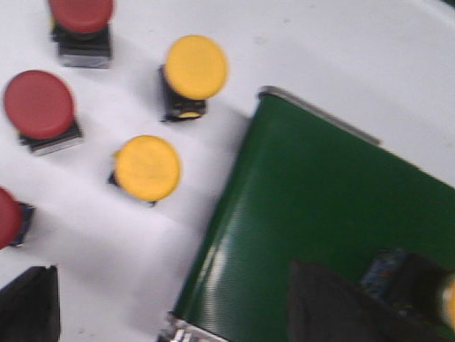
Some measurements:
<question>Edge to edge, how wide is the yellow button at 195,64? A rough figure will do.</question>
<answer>37 mm</answer>
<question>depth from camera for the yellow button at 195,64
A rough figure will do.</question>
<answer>255 mm</answer>
